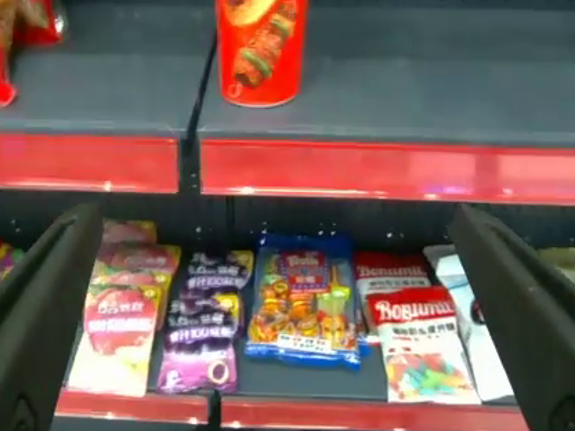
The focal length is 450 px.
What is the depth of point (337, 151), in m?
0.320
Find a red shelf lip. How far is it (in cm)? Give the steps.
Location: (357, 169)
Edge pixels: (444, 199), (445, 145)
Size in the image = √((445 - 444)² + (199 - 145)²) = 54 px
True size ≈ 3.9 cm
Distance from the camera = focal length · true size / size in the image = 450 · 3.9 / 54 = 32.5 cm
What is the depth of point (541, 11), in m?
0.526
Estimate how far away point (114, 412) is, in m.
0.629
